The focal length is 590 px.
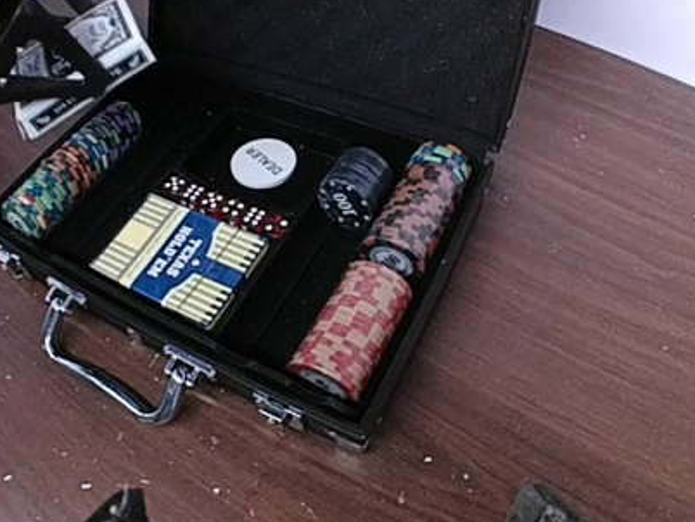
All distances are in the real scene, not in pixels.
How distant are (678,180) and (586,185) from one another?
3.29 inches

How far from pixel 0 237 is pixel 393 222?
25.3cm

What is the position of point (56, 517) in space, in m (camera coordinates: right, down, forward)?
(-0.153, 0.141, 0.268)

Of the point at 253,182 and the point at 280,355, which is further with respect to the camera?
the point at 253,182

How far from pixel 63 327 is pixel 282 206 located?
0.16 m

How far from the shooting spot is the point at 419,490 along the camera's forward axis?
0.926 feet

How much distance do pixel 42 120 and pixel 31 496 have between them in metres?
0.22

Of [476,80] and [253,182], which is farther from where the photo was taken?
[253,182]

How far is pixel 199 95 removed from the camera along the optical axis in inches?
16.99

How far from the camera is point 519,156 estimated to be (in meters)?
0.42

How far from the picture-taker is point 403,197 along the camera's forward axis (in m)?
0.34

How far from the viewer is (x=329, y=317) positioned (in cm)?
29.4

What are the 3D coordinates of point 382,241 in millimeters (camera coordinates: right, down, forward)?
(19, -11, 320)

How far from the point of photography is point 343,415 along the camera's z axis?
0.27 meters

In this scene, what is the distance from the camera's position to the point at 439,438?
0.30 metres

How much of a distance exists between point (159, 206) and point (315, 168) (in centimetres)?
11.2

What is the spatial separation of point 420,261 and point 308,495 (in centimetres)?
13.9

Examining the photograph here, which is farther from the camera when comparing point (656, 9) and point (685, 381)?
point (656, 9)

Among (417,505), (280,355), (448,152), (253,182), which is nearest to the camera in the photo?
(417,505)

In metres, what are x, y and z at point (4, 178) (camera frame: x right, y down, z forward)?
(-0.279, -0.062, 0.418)

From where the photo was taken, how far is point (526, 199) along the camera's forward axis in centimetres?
39.5

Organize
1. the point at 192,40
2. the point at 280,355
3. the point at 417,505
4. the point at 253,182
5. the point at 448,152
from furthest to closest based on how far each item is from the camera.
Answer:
the point at 192,40, the point at 253,182, the point at 448,152, the point at 280,355, the point at 417,505

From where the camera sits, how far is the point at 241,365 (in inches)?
11.31
